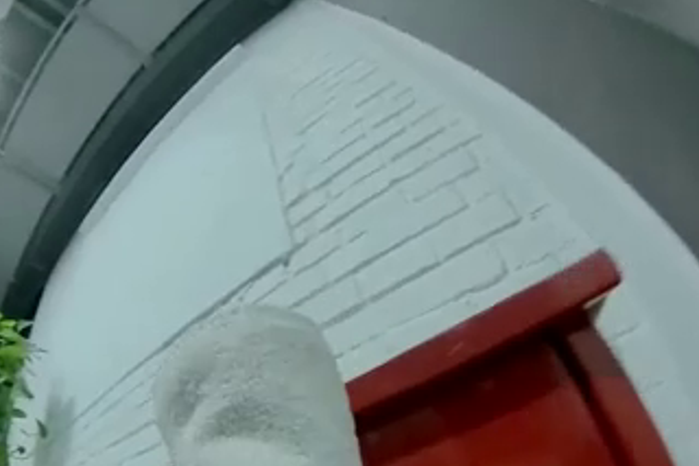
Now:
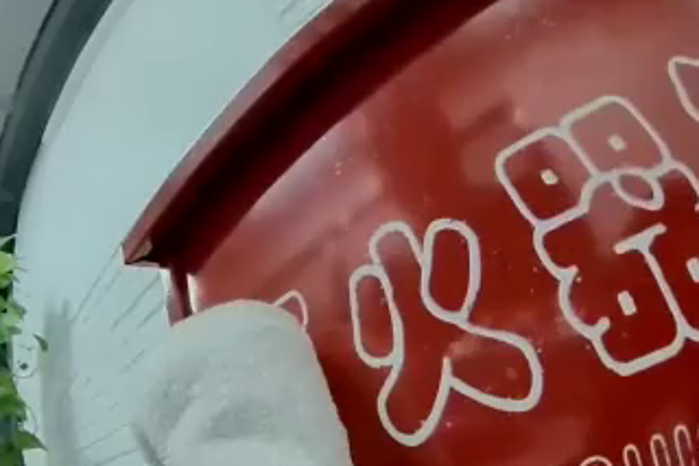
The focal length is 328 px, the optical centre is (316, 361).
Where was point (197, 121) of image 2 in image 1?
[207, 286]
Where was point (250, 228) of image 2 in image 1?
out of view
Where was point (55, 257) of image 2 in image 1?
[70, 350]
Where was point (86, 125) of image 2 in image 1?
[118, 235]
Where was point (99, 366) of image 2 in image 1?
out of view
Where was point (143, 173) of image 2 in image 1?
[157, 314]
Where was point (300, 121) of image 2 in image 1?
out of view
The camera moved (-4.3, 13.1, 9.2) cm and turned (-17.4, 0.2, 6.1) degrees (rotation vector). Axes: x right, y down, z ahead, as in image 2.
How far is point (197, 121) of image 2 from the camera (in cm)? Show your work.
In image 1: (207, 286)
Lens distortion: too large to triangulate
Depth ≈ 56.8 cm
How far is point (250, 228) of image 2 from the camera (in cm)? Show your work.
In image 1: out of view, so can't triangulate
Depth ≈ 14.1 cm
